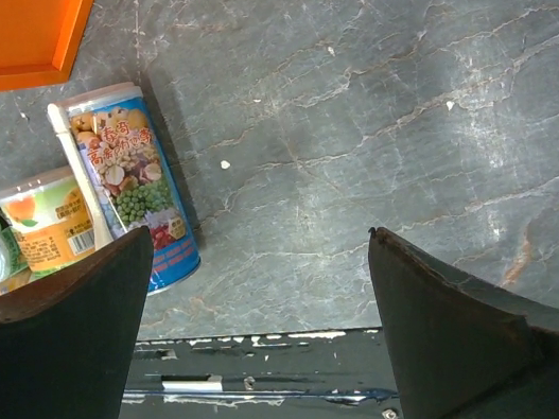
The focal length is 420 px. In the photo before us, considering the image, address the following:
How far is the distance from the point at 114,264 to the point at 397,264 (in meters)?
0.079

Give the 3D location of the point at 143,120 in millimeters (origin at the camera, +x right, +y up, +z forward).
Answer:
(-93, 61, 278)

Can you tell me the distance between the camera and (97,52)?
306 millimetres

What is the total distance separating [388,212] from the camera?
0.285m

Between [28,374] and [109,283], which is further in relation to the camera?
[109,283]

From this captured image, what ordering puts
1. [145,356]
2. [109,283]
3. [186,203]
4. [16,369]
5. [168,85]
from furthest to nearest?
[145,356], [186,203], [168,85], [109,283], [16,369]

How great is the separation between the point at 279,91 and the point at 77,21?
15.8cm

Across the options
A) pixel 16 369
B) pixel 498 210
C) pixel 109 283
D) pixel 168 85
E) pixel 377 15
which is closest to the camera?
pixel 16 369

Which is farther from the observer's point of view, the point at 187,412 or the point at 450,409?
the point at 187,412

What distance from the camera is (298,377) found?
1.185ft

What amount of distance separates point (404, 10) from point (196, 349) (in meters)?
0.325

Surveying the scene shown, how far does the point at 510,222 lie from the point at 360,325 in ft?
0.430

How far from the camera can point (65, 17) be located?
287 mm

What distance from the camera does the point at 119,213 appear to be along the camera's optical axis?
0.895ft

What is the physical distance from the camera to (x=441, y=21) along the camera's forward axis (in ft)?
0.767

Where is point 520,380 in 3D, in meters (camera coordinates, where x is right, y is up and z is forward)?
(0.036, -0.026, 0.064)

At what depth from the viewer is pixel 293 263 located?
32.2 centimetres

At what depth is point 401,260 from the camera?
0.116m

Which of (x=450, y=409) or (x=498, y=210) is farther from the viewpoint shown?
(x=498, y=210)

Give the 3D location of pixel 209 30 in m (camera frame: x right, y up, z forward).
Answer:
(-0.048, 0.122, 0.274)

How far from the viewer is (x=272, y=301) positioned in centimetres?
34.2

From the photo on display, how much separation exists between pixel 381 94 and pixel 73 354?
22.6 cm

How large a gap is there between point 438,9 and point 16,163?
0.371 meters
